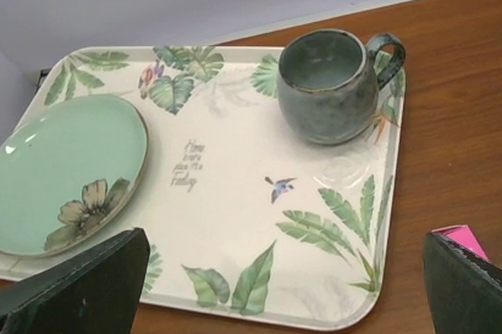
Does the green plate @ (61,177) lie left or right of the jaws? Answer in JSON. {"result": "left"}
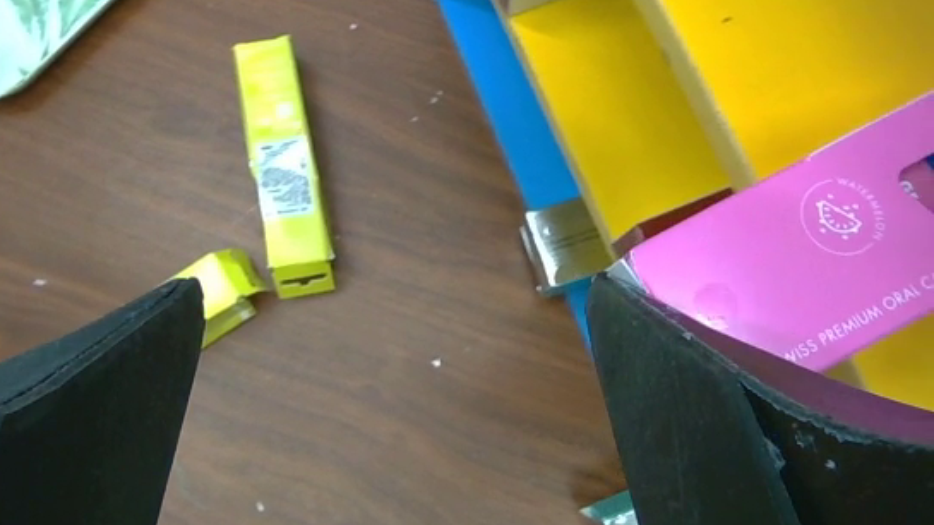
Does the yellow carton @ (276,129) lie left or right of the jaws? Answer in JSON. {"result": "left"}
